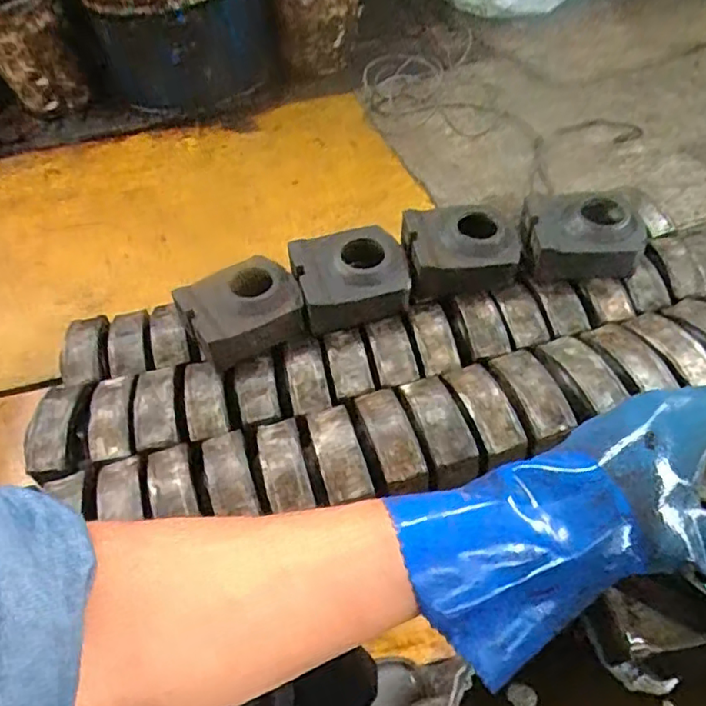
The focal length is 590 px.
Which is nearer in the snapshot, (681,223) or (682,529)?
(682,529)

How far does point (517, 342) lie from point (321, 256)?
14.17 inches

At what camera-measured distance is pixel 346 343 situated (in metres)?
0.995

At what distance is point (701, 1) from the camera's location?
7.236 feet

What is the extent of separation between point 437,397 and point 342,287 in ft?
0.812

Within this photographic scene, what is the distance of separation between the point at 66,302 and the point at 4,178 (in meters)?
0.751

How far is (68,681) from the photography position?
0.794 feet

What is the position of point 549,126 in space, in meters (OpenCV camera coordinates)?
(0.574, -0.661, 1.734)

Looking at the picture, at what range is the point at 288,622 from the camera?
283 millimetres

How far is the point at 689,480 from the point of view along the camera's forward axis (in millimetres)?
313

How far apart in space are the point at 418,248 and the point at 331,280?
0.164m

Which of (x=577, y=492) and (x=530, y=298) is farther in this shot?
(x=530, y=298)

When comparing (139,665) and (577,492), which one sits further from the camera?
(577,492)

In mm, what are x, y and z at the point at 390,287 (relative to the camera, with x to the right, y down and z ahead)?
(63, -110, 995)

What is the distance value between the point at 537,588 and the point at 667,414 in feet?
0.391

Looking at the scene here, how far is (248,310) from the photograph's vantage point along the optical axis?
96.3cm

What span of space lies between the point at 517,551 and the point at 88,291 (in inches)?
53.81

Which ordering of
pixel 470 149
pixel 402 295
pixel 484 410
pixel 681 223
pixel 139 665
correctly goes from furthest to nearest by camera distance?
pixel 470 149
pixel 681 223
pixel 402 295
pixel 484 410
pixel 139 665

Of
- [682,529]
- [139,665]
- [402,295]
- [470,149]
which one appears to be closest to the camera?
[139,665]

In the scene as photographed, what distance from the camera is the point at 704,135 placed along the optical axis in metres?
1.675

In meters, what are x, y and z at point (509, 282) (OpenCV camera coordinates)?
(0.270, -0.121, 1.025)

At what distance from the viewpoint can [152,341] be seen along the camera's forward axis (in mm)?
1060

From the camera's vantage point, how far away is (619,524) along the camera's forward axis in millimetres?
303
